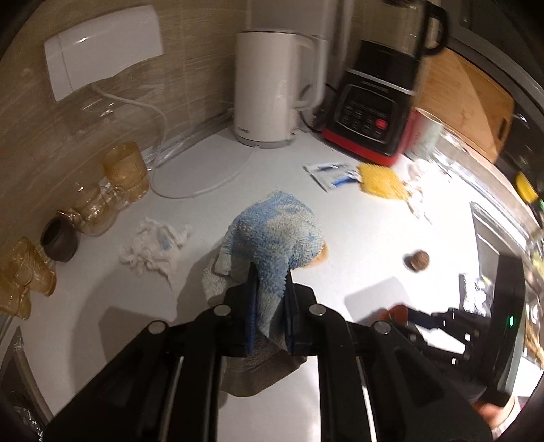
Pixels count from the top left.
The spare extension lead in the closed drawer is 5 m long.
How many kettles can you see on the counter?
One kettle

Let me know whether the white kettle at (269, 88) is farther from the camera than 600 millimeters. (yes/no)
No

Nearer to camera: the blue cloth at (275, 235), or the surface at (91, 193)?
blue cloth at (275, 235)

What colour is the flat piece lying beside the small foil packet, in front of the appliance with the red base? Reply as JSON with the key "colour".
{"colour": "yellow"}

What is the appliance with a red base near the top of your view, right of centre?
It is a blender.

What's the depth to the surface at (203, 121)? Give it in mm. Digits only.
447

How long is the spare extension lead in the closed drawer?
5 m

